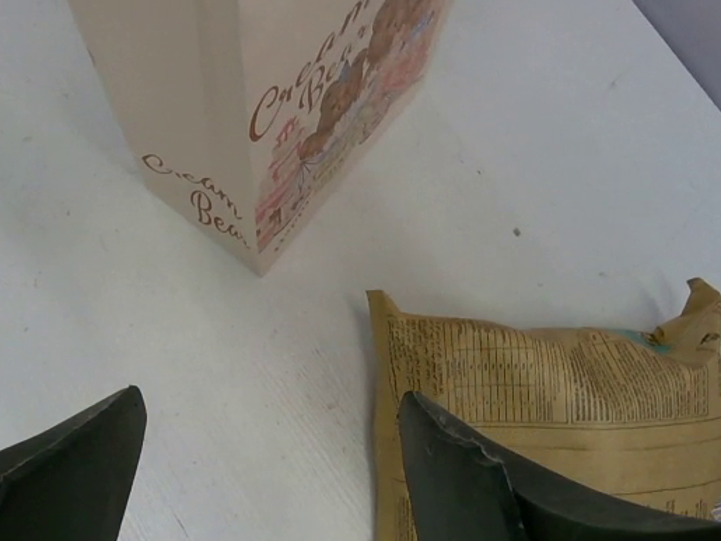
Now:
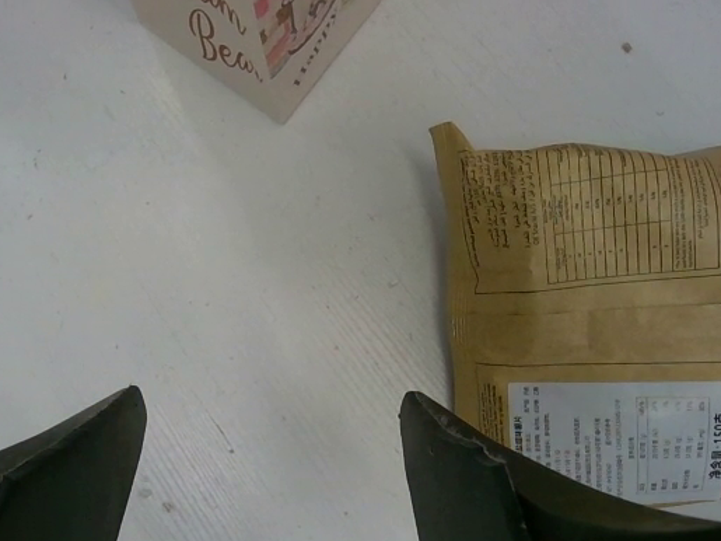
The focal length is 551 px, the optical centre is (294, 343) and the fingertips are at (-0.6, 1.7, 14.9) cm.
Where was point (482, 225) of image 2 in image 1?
[402, 373]
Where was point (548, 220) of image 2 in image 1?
[450, 376]
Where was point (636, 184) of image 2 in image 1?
[512, 356]
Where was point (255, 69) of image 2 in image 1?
[244, 238]
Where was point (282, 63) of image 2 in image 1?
[268, 242]
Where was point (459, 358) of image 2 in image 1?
[381, 473]
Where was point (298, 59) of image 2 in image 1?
[280, 235]
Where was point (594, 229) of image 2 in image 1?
[483, 385]
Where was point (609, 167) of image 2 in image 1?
[494, 341]
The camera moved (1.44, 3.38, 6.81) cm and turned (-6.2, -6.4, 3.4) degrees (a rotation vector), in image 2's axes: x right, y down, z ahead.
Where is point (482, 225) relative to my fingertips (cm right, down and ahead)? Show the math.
Match in image 1: (402, 373)
Lens distortion: small
Corrected for the turn = (402, 373) rotated by (6.2, 6.4, -3.4) degrees = (468, 305)
Disparity in y = 305 - 225 = 80 px
Pixels from centre = 305 - 343 = -38 px
Depth = (focal length · move down - pixels from centre · move ahead) / disparity = (551 · 3.38 - (-38) · 6.81) / 80 = (1862.38 - (-258.78)) / 80 = 2121.16 / 80 = 26.5 cm
Right of the camera = (x - centre x) · depth / focal length = (482 - 294) · 26.5 / 551 = 9.0 cm
Down from the camera = (y - centre y) · depth / focal length = (225 - 343) · 26.5 / 551 = -5.7 cm
Offset = (right, down, depth) - fingertips = (9.0, -5.7, 26.5) - (-0.6, 1.7, 14.9) = (9.6, -7.4, 11.6) cm
Between the fingers? no
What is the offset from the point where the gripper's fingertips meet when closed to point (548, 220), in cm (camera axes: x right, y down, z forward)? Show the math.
Match in image 1: (450, 376)
Lens distortion: small
Corrected for the turn = (450, 376) rotated by (6.2, 6.4, -3.4) degrees = (519, 305)
Disparity in y = 305 - 220 = 85 px
Pixels from centre = 305 - 343 = -38 px
Depth = (focal length · move down - pixels from centre · move ahead) / disparity = (551 · 3.38 - (-38) · 6.81) / 85 = (1862.38 - (-258.78)) / 85 = 2121.16 / 85 = 25.0 cm
Right of the camera = (x - centre x) · depth / focal length = (548 - 294) · 25.0 / 551 = 11.5 cm
Down from the camera = (y - centre y) · depth / focal length = (220 - 343) · 25.0 / 551 = -5.6 cm
Offset = (right, down, depth) - fingertips = (11.5, -5.6, 25.0) - (-0.6, 1.7, 14.9) = (12.1, -7.3, 10.1) cm
Between the fingers? no
